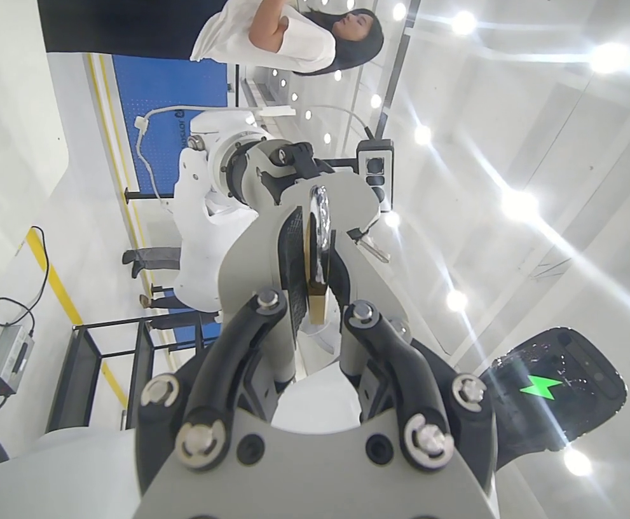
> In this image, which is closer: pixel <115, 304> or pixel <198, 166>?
Pixel <198, 166> is closest.
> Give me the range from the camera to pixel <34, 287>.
It's about 155.0 cm away.
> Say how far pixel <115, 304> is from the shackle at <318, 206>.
~335.3 cm
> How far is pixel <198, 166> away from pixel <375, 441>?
About 33.4 cm.
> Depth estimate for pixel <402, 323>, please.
Roughly 9.2 cm.
